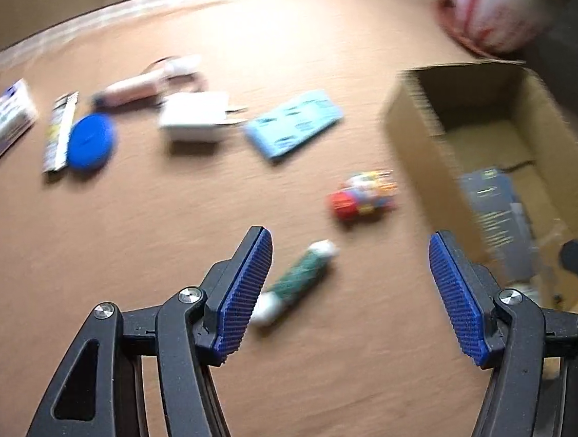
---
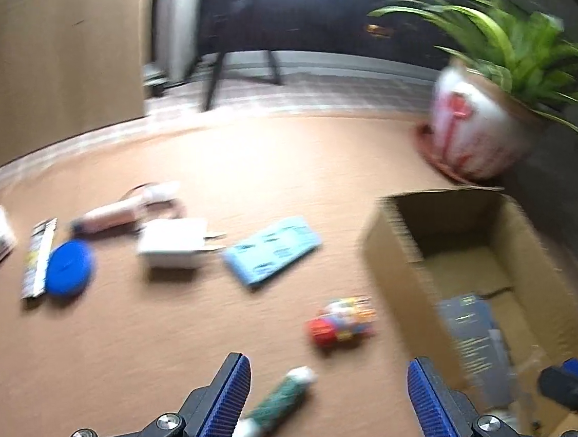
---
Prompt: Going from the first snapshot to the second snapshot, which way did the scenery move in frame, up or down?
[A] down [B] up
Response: [A]

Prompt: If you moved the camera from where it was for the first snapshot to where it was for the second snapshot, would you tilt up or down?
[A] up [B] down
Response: [A]

